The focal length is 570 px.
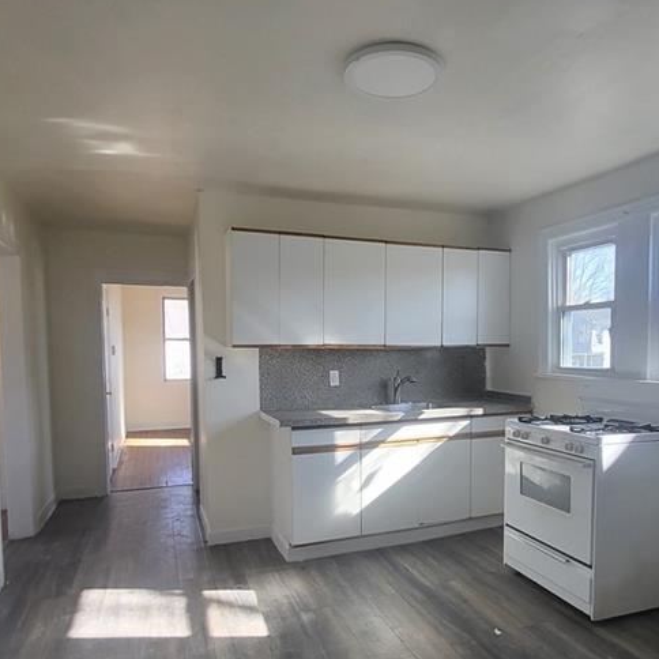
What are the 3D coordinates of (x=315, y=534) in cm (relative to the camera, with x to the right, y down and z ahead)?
(-9, 132, 351)

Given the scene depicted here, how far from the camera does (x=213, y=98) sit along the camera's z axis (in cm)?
260

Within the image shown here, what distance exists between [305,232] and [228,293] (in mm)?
770

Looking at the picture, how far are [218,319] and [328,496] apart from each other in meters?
1.43

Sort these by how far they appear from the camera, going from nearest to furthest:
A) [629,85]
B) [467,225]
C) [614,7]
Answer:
[614,7]
[629,85]
[467,225]

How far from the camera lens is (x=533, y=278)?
4176 mm

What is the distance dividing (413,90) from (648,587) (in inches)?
103

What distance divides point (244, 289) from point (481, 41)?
2171 millimetres

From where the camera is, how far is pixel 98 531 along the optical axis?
14.1 ft

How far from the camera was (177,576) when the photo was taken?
337 cm

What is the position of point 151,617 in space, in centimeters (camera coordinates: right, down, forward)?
(-91, 149, 284)

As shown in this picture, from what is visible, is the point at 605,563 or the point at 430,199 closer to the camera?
the point at 605,563

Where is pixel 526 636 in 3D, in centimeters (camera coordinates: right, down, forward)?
(94, 146, 247)

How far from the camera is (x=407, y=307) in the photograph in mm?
4141

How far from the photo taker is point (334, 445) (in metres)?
3.55

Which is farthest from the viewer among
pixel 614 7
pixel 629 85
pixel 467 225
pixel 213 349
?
pixel 467 225

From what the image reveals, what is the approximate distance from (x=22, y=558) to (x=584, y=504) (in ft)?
11.6

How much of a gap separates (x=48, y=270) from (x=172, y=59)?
145 inches

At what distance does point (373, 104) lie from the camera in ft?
8.55

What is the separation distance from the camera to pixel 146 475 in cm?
618

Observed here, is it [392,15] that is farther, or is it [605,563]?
[605,563]

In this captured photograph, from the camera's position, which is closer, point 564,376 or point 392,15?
point 392,15

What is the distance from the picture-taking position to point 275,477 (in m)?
3.91
